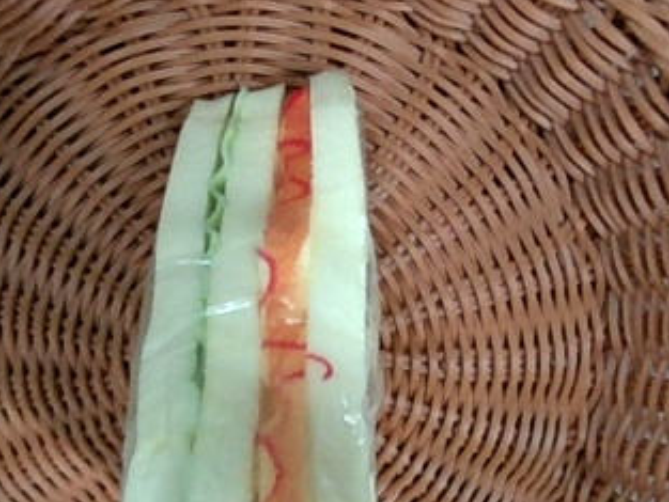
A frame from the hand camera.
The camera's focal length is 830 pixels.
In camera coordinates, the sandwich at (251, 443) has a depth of 16.4 centimeters.
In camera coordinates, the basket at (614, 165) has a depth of 23.3 centimeters.
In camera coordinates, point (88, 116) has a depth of 23.9 centimeters.
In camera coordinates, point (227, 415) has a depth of 16.8 centimeters.
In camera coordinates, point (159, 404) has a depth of 17.2 centimeters.
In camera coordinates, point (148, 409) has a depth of 17.2 centimeters.
